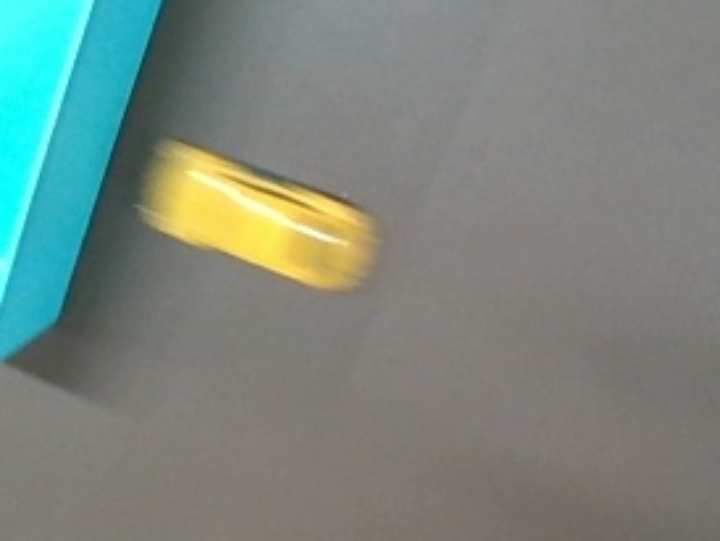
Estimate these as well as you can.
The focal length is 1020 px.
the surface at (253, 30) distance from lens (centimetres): 53.6
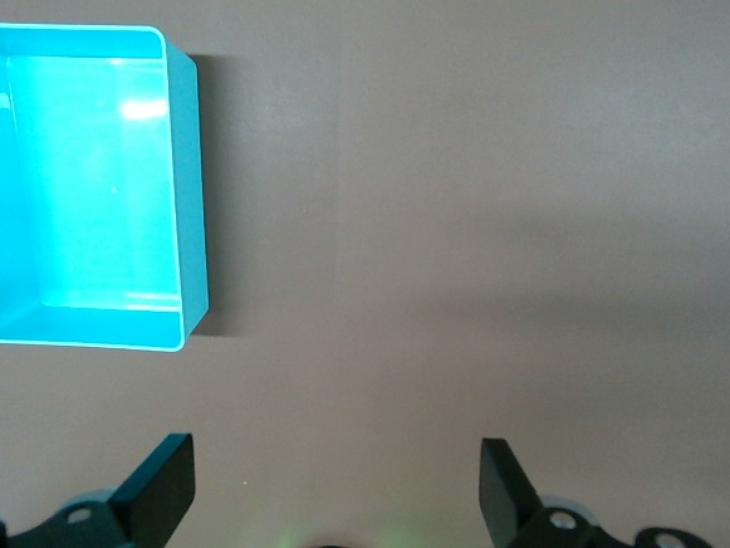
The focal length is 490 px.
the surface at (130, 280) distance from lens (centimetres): 61.5
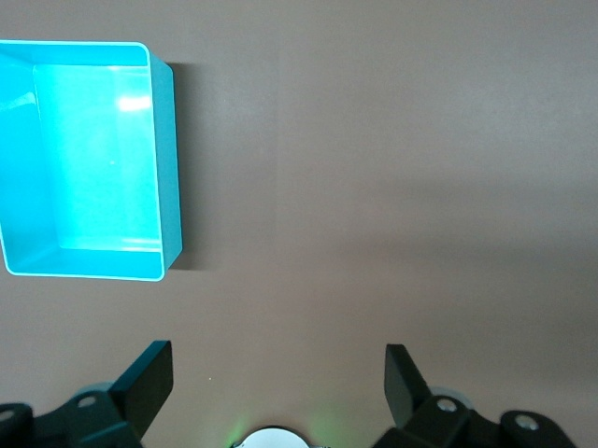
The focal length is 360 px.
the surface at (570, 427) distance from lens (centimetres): 66.8
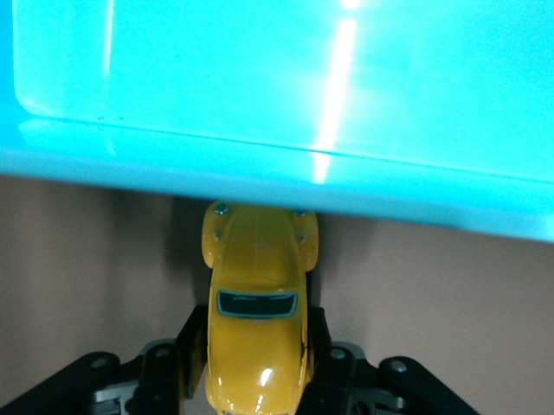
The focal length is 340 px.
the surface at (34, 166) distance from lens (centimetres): 14.4
